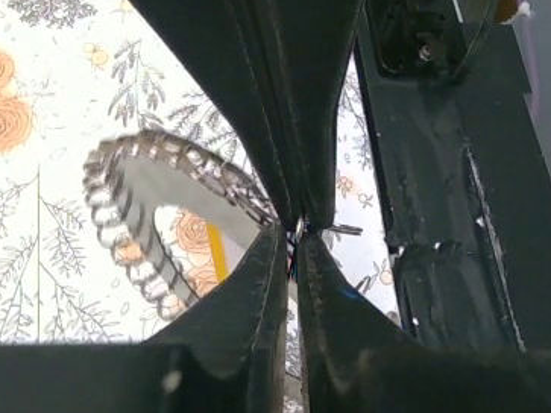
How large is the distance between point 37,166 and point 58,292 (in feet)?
0.26

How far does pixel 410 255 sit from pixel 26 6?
0.30 meters

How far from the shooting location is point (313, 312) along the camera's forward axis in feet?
0.30

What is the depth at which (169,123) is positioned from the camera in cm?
37.9

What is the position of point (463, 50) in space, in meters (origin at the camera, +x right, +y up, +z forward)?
(0.139, 0.115, 0.429)

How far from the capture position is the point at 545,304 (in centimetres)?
36.3

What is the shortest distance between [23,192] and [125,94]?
0.09 m

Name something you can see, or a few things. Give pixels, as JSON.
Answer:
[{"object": "grey keyring", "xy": [135, 198]}]

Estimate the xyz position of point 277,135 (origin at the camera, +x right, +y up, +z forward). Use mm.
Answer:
(0, 14, 117)

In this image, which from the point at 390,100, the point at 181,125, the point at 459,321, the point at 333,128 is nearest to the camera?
the point at 333,128

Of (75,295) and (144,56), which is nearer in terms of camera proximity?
(75,295)

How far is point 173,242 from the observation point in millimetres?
351

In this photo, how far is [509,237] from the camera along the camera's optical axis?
0.38m

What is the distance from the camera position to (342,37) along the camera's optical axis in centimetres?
9.5

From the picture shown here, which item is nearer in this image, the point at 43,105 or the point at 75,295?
the point at 75,295

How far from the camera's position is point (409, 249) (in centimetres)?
36.7

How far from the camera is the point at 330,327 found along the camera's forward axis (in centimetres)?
8.6

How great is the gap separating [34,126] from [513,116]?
1.059 ft
